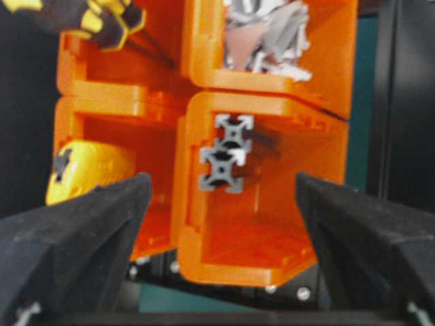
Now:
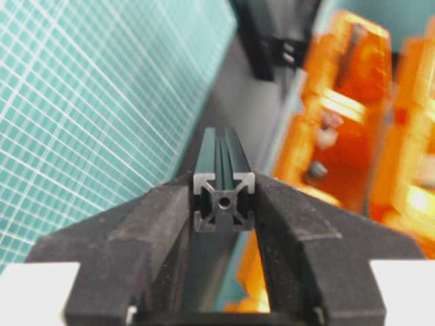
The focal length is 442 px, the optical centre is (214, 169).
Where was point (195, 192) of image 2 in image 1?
moved
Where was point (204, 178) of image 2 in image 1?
moved
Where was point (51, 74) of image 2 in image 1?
out of view
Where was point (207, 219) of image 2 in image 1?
moved
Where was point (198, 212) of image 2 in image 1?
moved
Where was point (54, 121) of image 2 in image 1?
out of view
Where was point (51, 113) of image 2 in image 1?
out of view
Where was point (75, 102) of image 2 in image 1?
out of view
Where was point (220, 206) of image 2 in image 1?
moved
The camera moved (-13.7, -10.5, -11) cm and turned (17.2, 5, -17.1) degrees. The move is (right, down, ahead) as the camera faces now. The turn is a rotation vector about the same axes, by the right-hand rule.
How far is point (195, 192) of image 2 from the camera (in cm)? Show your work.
In image 1: it moved, so can't triangulate
Depth by eye ~ 14.1 cm
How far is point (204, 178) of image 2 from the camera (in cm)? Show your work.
In image 1: it moved, so can't triangulate
Depth by eye ~ 14.0 cm
